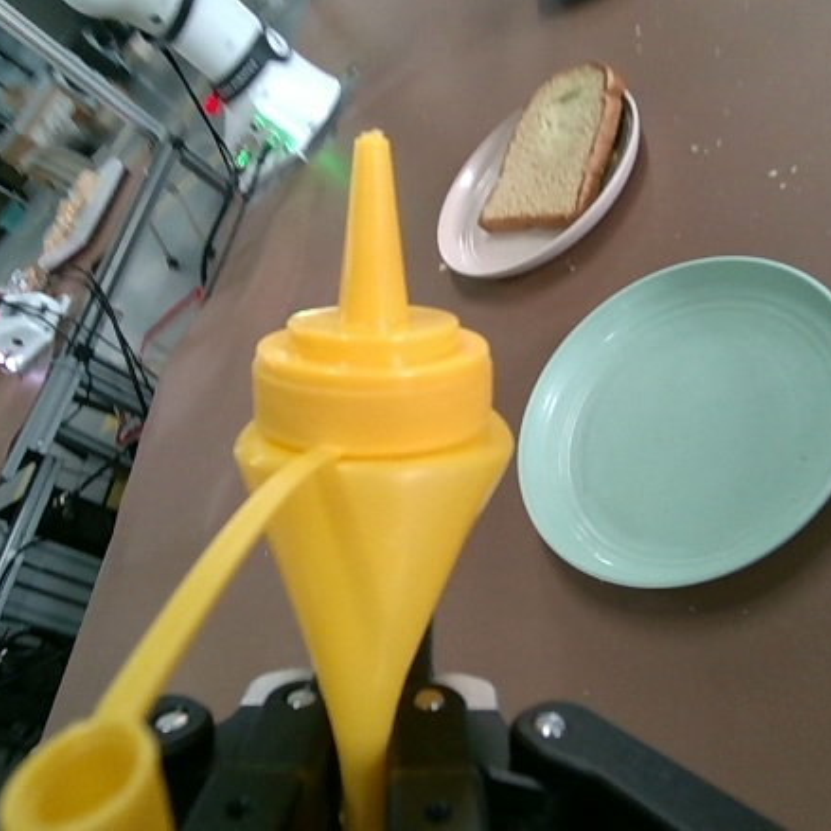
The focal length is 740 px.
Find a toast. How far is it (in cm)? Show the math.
Pixel: (559, 148)
Edge pixels: (530, 228), (593, 64)
Size in pixels = sqrt((593 - 530)**2 + (228 - 64)**2) = 176 px
Physical size ~ 14.1 cm
Depth = focal length * physical size / size in pixels = 740 * 14.1 / 176 = 59.3 cm
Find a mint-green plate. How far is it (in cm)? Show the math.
Pixel: (693, 419)
Edge pixels: (561, 555), (826, 290)
Size in pixels = sqrt((826 - 561)**2 + (555 - 290)**2) = 375 px
Physical size ~ 19.3 cm
Depth = focal length * physical size / size in pixels = 740 * 19.3 / 375 = 38.1 cm
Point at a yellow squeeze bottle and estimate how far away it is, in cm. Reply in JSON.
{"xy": [375, 377], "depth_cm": 10.6}
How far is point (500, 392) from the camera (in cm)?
53.5
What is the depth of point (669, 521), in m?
0.39
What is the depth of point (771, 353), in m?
0.39
